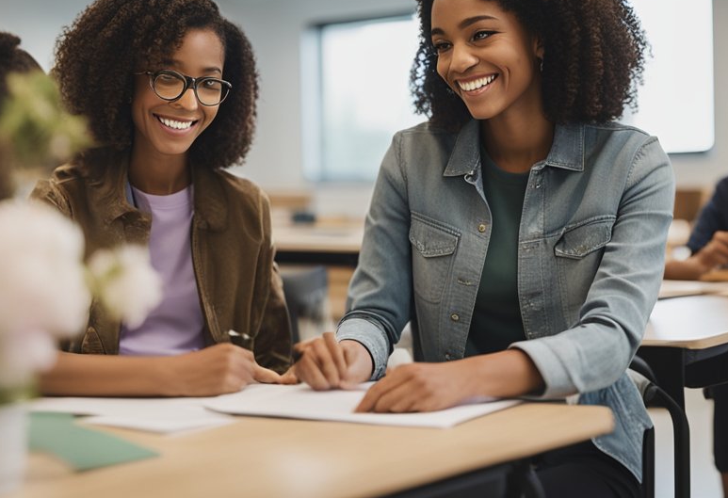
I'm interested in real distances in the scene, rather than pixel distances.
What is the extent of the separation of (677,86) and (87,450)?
6748 mm

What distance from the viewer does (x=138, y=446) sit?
1.10 metres

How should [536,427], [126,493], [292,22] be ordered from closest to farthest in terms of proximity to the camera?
[126,493] < [536,427] < [292,22]

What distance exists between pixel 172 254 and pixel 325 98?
7672 mm

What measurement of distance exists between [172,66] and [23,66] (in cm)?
54

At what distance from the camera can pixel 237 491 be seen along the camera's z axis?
93cm

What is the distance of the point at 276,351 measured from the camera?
6.81 feet

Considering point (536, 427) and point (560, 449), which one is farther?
point (560, 449)

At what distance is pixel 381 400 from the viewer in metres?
1.27

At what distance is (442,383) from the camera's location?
1280 mm

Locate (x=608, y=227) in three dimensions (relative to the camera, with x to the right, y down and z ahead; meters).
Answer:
(0.38, -0.03, 1.67)

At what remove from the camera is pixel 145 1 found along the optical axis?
193 centimetres

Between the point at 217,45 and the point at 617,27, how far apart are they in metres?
0.72

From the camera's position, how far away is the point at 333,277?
4.43 metres

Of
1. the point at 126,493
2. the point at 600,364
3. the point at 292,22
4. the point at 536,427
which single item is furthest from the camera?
the point at 292,22

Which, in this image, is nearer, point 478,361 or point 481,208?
point 478,361

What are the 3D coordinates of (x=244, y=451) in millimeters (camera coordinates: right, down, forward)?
(-118, 200, 1087)

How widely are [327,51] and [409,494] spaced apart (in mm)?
8648

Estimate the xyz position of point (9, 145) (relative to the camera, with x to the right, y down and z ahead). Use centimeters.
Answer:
(-26, -8, 79)

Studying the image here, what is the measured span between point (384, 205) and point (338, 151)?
25.1 ft

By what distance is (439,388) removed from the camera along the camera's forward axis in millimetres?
1273

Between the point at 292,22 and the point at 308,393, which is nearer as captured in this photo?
the point at 308,393

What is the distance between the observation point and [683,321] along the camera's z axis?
6.91 ft
